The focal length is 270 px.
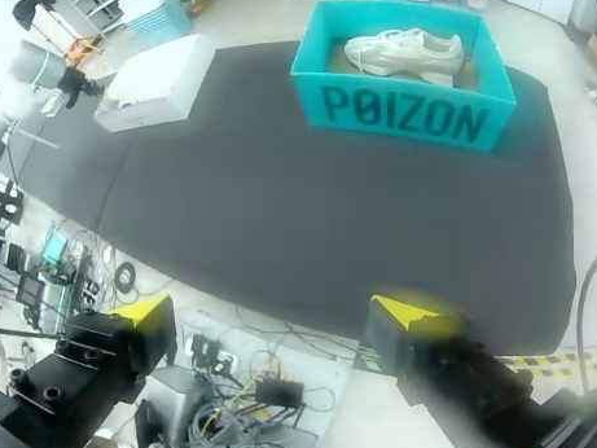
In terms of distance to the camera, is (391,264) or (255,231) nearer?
(391,264)

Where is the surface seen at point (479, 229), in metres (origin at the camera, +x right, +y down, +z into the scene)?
(0.337, 0.018, 0.426)

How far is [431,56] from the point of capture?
1.467 ft

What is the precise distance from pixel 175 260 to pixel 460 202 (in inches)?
23.43

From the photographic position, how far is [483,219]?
42.8 cm

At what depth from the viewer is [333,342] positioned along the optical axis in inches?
42.87

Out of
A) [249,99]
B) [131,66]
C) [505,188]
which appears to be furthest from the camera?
[131,66]

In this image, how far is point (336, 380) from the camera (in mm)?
988

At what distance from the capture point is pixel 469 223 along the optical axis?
43.5 cm

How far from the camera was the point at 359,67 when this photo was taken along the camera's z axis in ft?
1.81

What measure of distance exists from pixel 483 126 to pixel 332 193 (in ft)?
1.06

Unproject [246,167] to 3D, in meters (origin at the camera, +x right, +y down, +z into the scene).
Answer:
(-0.112, -0.122, 0.577)

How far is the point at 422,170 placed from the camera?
48.3cm

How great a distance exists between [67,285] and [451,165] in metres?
2.27

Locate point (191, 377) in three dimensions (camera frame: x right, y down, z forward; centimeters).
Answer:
(-47.3, 72.0, 104.8)

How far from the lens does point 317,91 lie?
45.2 cm

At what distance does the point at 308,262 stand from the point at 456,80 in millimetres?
536

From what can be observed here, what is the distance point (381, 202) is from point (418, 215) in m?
0.07

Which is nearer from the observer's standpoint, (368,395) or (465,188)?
(465,188)

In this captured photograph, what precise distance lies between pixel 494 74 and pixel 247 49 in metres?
0.68

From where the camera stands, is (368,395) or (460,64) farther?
(368,395)

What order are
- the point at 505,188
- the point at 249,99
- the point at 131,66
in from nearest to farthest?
the point at 505,188
the point at 249,99
the point at 131,66

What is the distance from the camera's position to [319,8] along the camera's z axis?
49.7 centimetres
